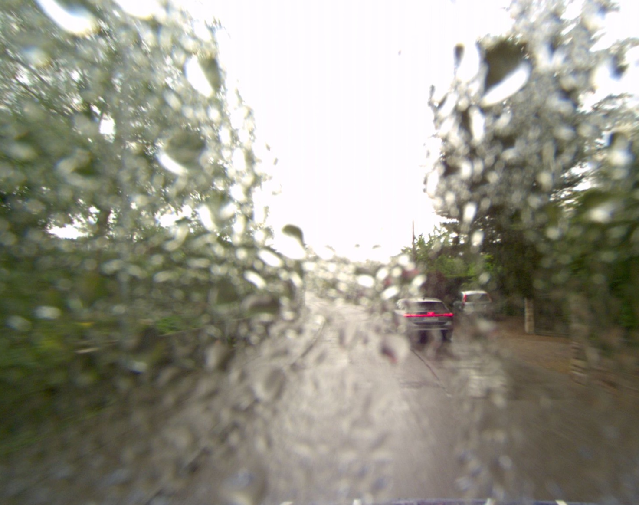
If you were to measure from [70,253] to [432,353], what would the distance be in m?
19.5

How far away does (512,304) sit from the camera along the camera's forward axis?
19435 mm

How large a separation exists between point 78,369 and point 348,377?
197 inches

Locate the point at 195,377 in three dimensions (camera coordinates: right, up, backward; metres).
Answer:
(-2.41, -2.48, -7.83)

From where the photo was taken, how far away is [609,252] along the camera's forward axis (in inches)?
194

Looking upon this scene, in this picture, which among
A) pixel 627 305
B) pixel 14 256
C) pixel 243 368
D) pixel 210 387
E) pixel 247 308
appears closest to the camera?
pixel 627 305

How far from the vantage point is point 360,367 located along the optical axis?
30.4 feet

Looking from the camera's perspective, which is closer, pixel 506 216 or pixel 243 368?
pixel 243 368

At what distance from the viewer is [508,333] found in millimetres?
14979

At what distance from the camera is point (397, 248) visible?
44.7 meters

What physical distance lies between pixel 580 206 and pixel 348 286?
49.8m

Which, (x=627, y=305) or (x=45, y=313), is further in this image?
(x=45, y=313)

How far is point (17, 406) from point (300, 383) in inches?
185

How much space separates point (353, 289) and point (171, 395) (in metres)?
49.5

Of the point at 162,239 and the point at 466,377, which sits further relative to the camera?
the point at 162,239

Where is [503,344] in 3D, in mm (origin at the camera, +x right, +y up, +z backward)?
(6241, -3081, -12485)

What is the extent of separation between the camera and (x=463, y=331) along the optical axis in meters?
16.5

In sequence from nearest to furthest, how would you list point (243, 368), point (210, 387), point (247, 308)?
1. point (210, 387)
2. point (243, 368)
3. point (247, 308)

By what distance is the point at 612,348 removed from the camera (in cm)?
547

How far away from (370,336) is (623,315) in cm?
1215

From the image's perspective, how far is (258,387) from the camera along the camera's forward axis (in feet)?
22.7

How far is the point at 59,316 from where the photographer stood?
28.8ft

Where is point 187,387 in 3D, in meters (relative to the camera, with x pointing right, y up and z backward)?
(-2.34, -2.44, -7.14)
